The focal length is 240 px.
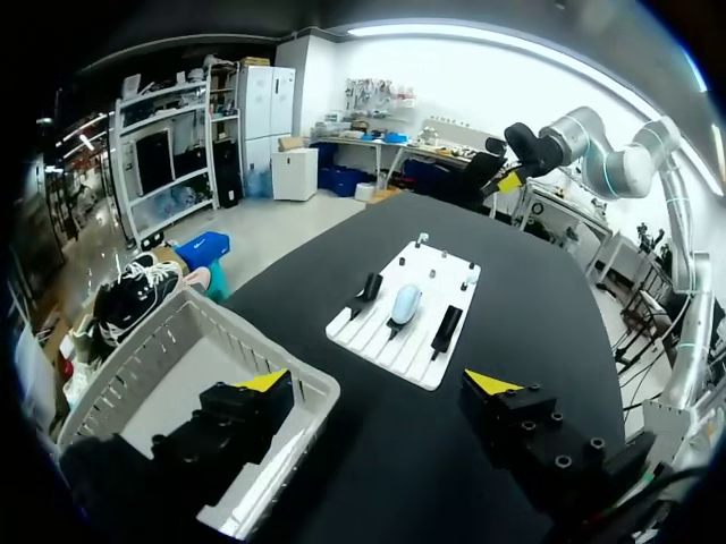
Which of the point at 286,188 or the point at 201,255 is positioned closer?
the point at 201,255

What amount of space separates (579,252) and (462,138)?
211.6 centimetres

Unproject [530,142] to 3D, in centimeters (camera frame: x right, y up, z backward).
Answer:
(26.3, 25.0, -30.1)

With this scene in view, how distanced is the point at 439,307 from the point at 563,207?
2.246 metres

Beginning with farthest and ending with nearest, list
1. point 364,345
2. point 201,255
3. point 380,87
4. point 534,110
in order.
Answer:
point 380,87
point 534,110
point 201,255
point 364,345

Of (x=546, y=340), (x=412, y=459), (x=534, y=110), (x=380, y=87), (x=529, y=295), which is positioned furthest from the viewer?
(x=380, y=87)

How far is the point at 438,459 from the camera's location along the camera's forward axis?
0.624ft

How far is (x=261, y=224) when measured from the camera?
2142 millimetres

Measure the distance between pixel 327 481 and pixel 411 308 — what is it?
218mm

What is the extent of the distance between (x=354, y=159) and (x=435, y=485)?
11.998 feet

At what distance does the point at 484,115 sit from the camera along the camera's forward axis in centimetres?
222.6

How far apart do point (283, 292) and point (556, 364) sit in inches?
17.88

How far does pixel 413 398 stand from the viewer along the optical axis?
247 millimetres

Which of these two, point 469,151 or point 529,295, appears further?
point 469,151

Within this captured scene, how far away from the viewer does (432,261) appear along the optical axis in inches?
18.02

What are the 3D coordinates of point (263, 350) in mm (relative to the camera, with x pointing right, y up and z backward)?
(-107, -60, -196)

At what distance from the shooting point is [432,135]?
2.618 metres

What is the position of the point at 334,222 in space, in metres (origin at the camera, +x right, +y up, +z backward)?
(-0.444, 0.612, -2.257)

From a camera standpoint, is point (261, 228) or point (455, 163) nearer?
point (261, 228)

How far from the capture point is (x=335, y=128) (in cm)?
278.2

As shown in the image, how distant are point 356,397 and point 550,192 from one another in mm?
2622

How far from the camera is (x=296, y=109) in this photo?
2633 mm

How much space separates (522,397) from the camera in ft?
0.211
